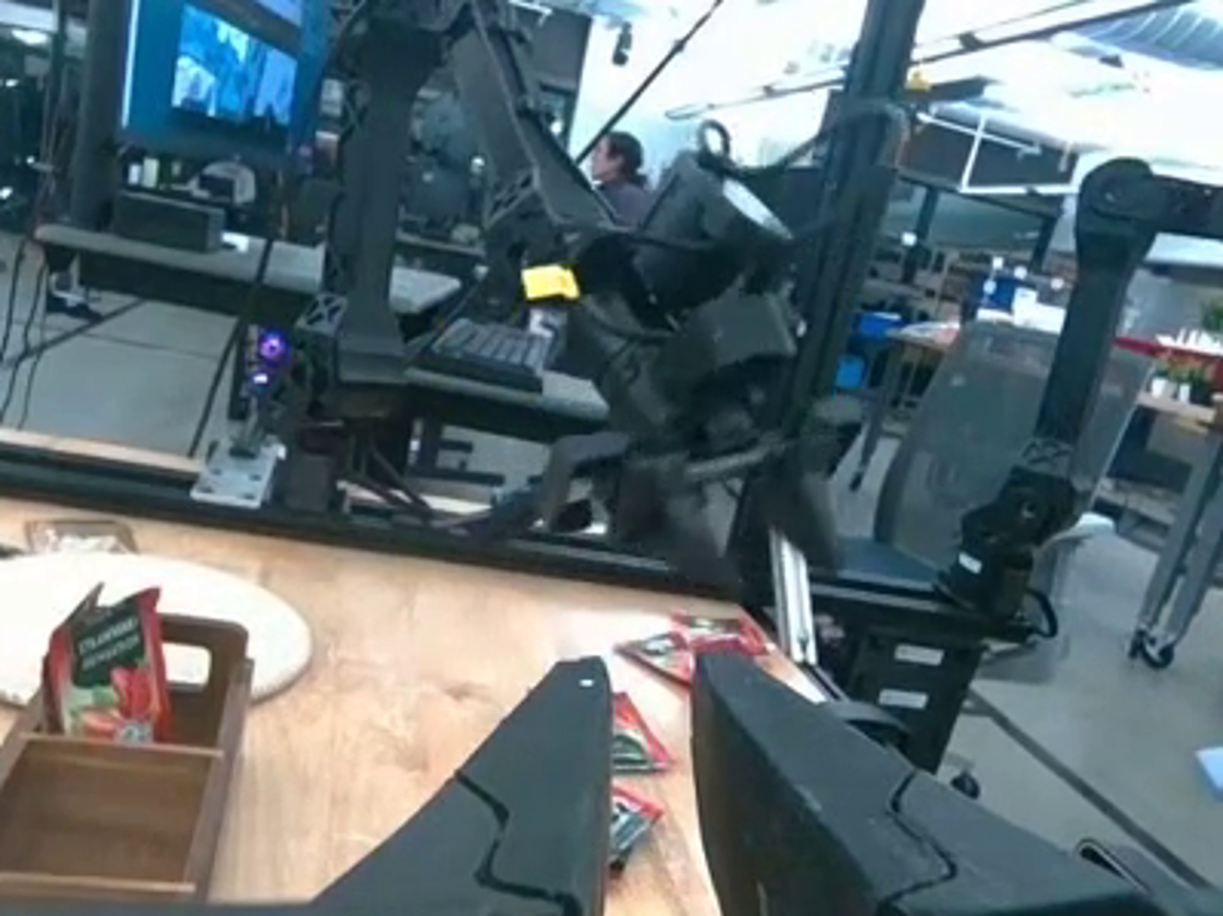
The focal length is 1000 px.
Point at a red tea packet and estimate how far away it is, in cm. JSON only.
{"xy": [102, 678], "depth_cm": 37.8}
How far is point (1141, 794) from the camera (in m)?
2.462
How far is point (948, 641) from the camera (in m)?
0.866
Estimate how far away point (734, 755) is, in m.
0.086
